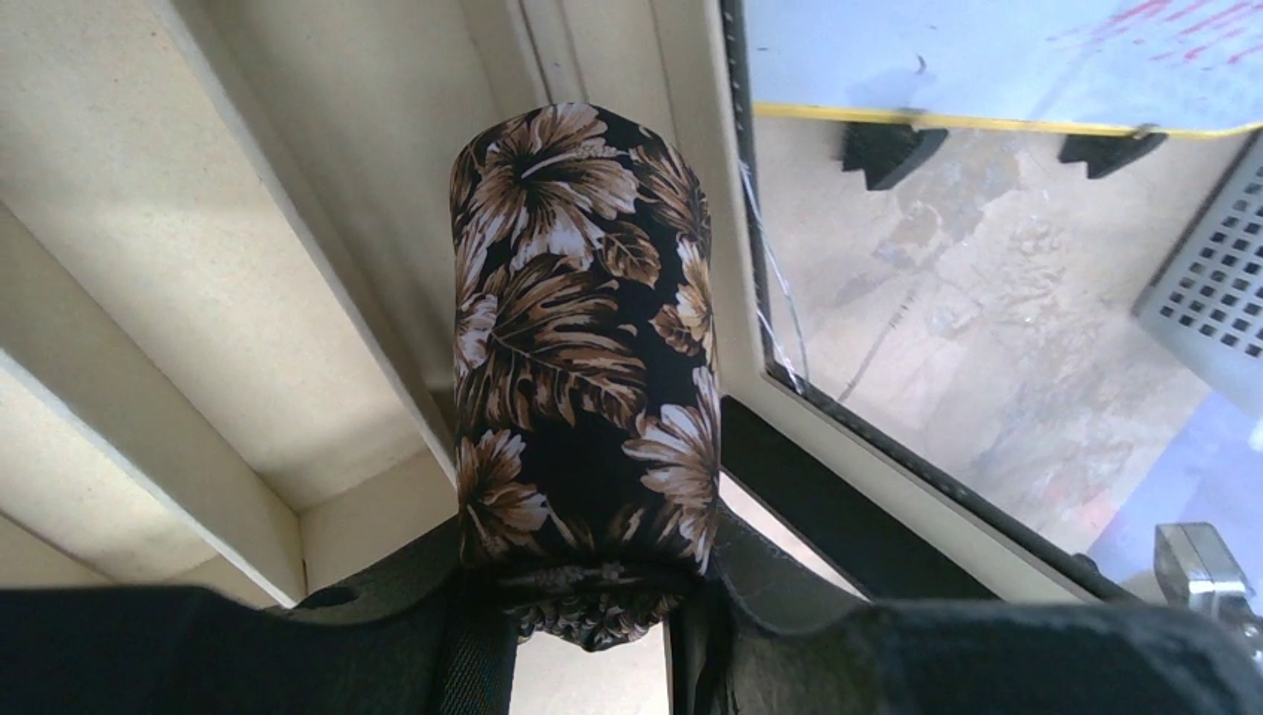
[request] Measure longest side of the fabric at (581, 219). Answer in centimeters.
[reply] 8.3 centimeters.
